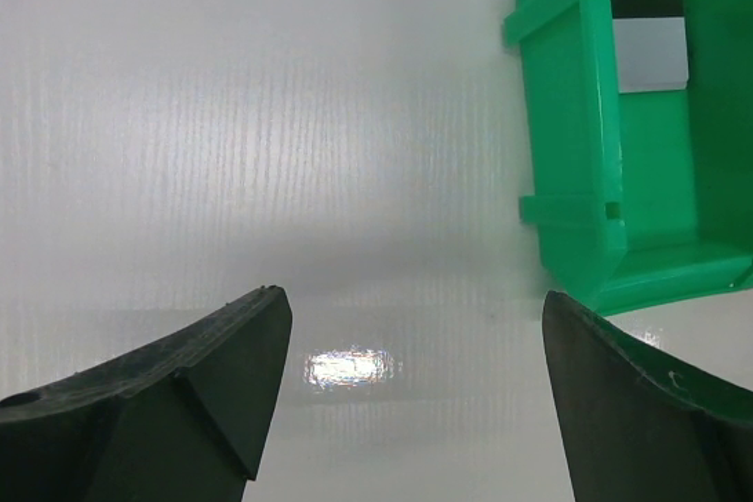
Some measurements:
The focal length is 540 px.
[request] To get the greyish card at pixel <650, 37> more centred, should the arm rotate the camera a bit right?
[reply] yes
[request] If the camera panned left, would the green bin at pixel <590, 109>'s distance from the centre of the view grow?
[reply] yes
